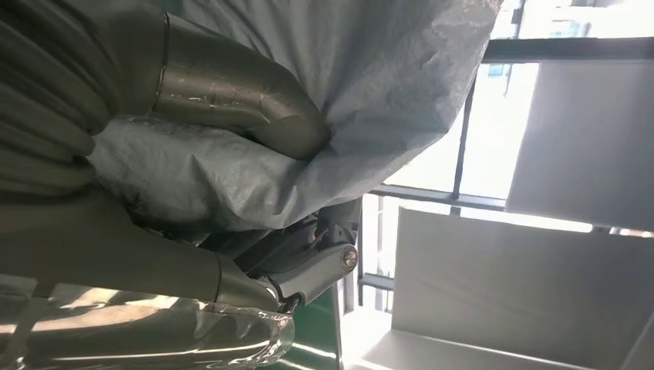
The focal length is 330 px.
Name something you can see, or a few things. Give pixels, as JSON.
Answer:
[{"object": "crinkly grey bag", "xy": [369, 93]}]

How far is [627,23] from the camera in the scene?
5.721 feet

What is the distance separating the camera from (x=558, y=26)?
187.8 centimetres
